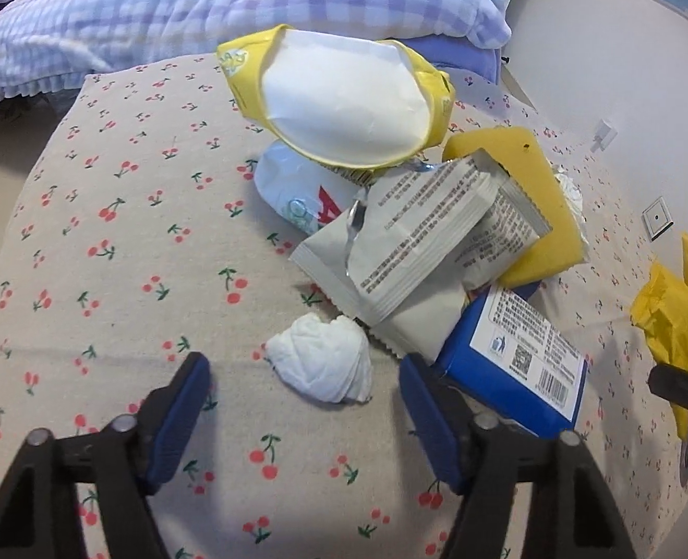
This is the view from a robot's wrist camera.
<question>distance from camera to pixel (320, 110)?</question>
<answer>Pixel (320, 110) sits 11.5 centimetres from the camera.</answer>
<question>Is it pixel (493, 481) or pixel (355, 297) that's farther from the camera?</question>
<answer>Comparing pixel (493, 481) with pixel (355, 297), the object at greater depth is pixel (355, 297).</answer>
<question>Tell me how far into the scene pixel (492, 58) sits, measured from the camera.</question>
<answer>Pixel (492, 58) is at a depth of 30.2 centimetres.</answer>
